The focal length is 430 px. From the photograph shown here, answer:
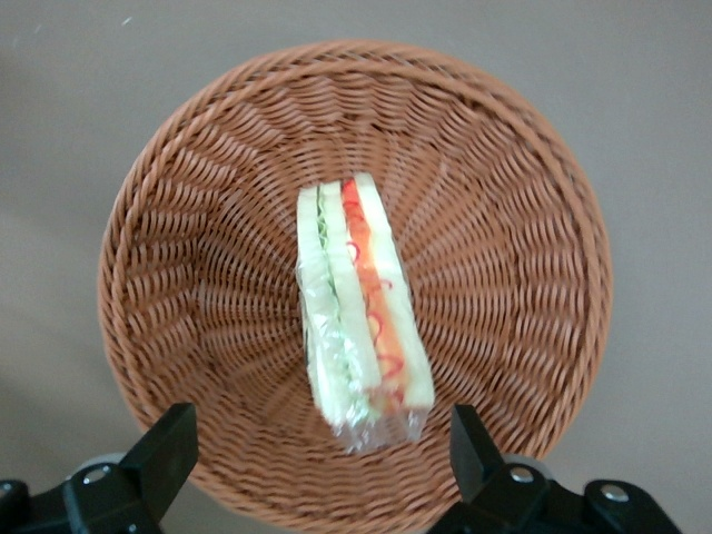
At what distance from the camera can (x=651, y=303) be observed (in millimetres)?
303

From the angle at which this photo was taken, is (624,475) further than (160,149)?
Yes

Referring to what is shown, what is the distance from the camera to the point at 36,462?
12.62 inches

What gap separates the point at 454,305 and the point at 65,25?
0.31 metres

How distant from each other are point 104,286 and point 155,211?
50 mm

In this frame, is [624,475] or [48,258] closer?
[48,258]

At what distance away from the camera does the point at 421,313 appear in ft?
0.95

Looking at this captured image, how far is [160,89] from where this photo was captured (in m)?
0.28

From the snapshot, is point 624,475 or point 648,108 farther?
point 624,475

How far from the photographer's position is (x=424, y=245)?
0.28m

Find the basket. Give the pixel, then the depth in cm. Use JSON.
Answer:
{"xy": [512, 233], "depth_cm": 28.2}

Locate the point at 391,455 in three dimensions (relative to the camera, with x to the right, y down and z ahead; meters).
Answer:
(0.022, 0.128, 0.301)

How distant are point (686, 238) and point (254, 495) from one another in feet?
1.10

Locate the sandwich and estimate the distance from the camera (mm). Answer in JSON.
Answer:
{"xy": [358, 306], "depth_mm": 199}

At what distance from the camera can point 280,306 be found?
0.943 feet

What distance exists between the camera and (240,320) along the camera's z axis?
28.9 centimetres

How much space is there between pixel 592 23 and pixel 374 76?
6.05 inches

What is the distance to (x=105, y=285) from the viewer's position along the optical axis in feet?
0.79

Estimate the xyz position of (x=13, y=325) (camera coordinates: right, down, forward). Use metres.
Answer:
(-0.244, 0.037, 0.304)
